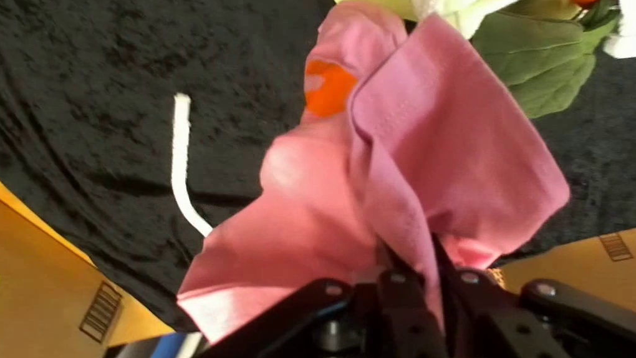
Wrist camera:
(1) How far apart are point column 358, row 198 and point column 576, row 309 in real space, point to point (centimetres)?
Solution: 7.5 centimetres.
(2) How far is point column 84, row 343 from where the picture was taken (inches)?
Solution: 21.9 inches.
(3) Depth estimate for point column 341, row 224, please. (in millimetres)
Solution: 162 millimetres.
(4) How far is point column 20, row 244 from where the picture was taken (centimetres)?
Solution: 52.8 centimetres.
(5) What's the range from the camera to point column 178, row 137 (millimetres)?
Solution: 466 millimetres.
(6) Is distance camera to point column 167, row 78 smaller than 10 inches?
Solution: No.
